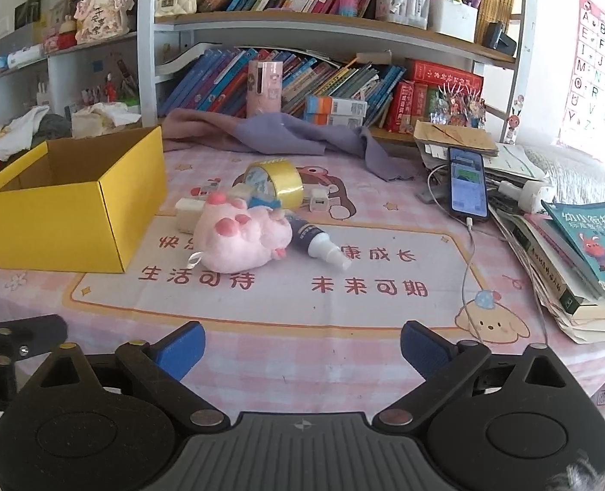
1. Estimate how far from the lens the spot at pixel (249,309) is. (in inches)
12.4 in
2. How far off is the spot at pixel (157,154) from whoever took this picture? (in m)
0.441 m
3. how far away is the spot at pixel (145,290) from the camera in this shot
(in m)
0.320 m
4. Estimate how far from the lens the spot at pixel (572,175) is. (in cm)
80.7 cm
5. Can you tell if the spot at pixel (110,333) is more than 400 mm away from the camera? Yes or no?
No
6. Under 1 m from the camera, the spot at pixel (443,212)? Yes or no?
Yes
